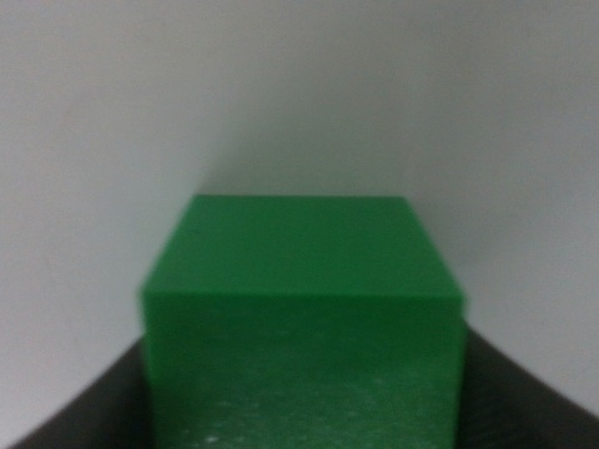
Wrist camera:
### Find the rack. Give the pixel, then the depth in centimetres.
No rack visible

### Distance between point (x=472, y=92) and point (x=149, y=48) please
7.1 centimetres

